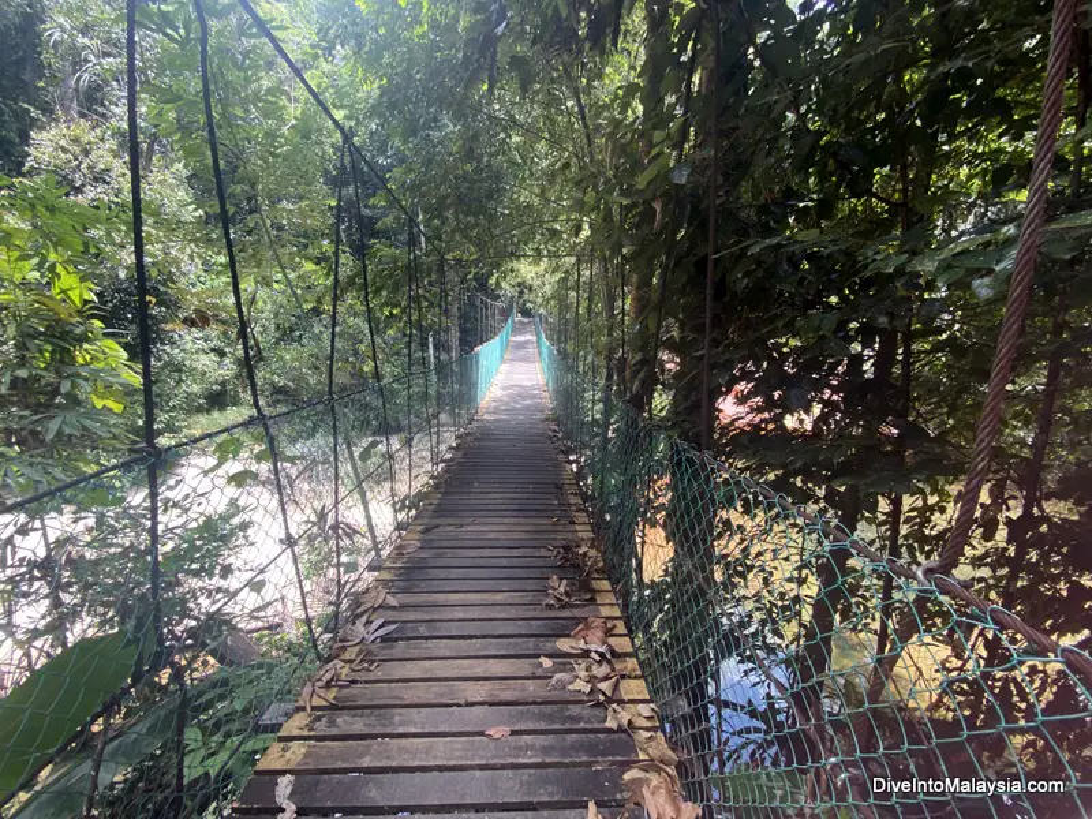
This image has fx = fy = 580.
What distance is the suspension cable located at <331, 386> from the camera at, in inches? 86.3 inches.
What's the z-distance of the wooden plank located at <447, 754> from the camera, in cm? 158.2 centimetres.
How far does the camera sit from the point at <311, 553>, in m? 2.386 metres.
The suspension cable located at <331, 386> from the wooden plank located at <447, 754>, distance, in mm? 1303 millimetres.
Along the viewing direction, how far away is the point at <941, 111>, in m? 1.489 metres.
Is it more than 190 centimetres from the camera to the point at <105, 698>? No.
